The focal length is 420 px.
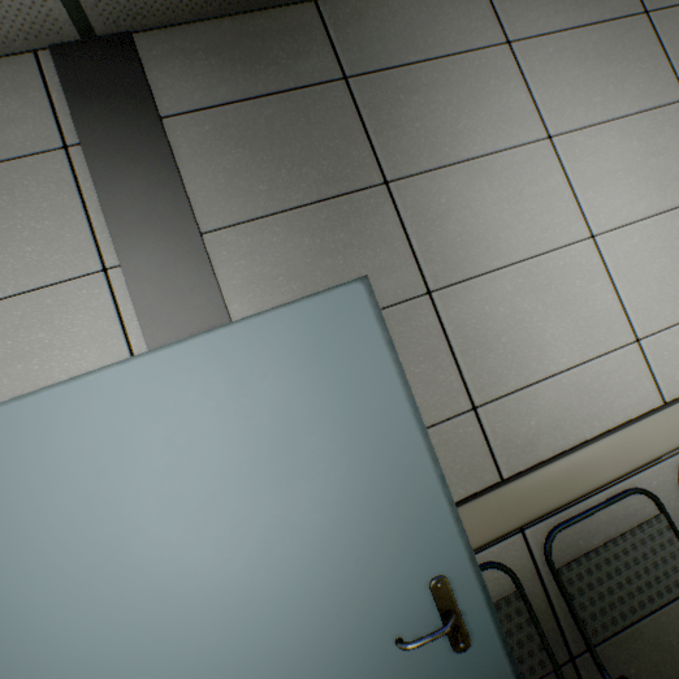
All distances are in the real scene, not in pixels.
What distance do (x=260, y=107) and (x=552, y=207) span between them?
1.31 metres

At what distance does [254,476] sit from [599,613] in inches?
52.2

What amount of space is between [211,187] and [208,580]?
1.34 meters

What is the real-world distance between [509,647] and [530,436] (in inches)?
27.8

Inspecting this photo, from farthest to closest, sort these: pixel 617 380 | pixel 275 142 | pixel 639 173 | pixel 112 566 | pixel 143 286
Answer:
pixel 639 173 > pixel 617 380 > pixel 275 142 > pixel 143 286 > pixel 112 566

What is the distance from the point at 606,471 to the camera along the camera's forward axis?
165cm

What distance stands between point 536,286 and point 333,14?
1453 mm

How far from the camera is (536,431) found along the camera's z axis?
167 centimetres

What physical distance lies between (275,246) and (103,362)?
0.73m

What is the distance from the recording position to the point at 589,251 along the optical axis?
1812mm

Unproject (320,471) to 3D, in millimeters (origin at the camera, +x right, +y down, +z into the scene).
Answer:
(-60, 415, 1328)

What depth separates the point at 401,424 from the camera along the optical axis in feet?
4.47

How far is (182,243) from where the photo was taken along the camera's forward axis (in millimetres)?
1503

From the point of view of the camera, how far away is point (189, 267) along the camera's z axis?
1.50 m

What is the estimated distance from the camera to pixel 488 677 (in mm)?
1313

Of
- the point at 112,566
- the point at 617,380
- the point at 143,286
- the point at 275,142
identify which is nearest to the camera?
the point at 112,566

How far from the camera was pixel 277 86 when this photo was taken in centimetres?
167

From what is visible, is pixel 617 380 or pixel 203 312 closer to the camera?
pixel 203 312

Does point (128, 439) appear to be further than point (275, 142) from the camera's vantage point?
No

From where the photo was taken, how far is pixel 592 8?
78.1 inches

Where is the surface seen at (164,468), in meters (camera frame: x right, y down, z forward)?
(-0.54, 0.40, 1.29)

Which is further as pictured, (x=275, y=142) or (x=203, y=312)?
(x=275, y=142)

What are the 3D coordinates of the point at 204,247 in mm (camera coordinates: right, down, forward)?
(-494, -338, 1514)
